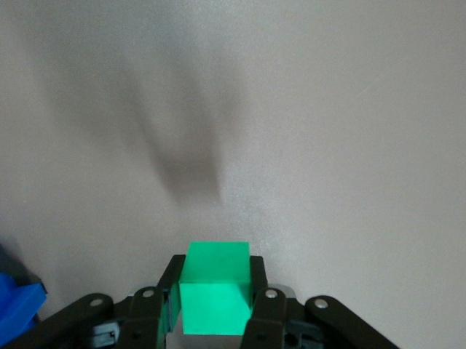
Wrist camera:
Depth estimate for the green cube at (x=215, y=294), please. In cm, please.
12.9
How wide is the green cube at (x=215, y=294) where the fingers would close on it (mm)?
32
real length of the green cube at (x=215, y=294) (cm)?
4.6
